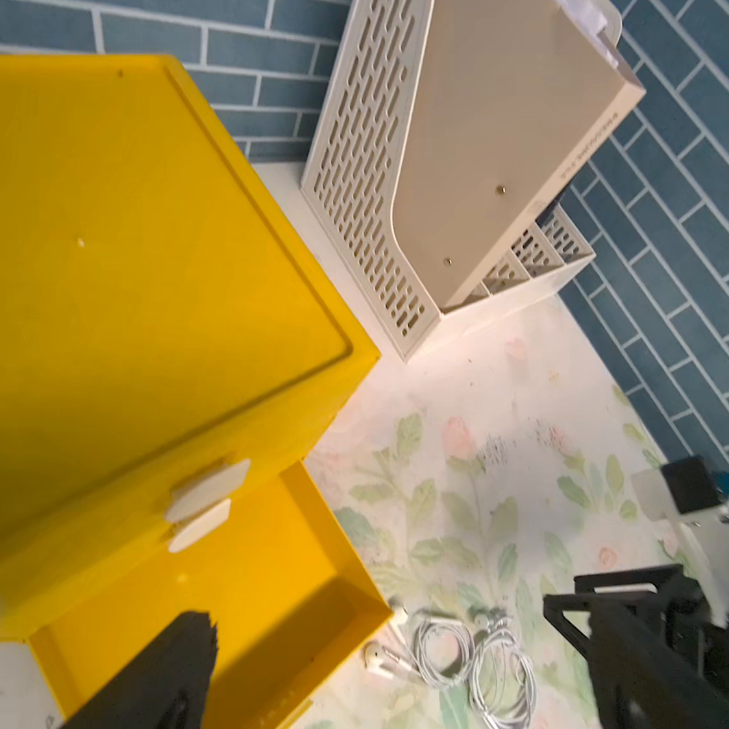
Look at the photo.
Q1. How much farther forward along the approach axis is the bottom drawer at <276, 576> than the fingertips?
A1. ~0.184m

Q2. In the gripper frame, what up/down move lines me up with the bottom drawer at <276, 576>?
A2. down 0.215m

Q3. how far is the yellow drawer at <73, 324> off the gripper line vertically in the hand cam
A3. up 0.027m

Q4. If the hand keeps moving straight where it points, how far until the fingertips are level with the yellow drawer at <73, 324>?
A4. ~0.093m

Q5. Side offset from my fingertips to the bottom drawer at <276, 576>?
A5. left 0.099m

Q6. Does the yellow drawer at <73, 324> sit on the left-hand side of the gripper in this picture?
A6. yes

